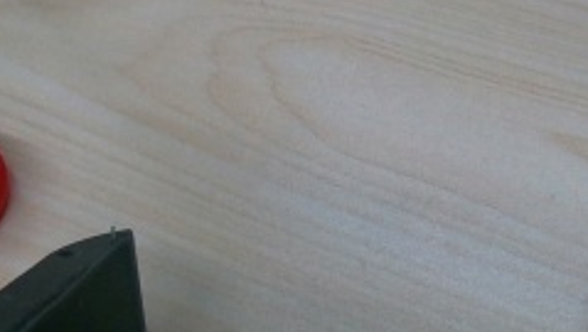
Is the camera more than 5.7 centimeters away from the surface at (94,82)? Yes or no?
yes
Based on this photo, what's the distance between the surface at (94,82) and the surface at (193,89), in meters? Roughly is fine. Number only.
0.02
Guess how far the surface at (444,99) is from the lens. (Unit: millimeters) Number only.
120
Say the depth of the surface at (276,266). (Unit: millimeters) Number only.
102
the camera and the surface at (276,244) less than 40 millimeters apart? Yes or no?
no
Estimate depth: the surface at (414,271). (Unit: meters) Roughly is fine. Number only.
0.10
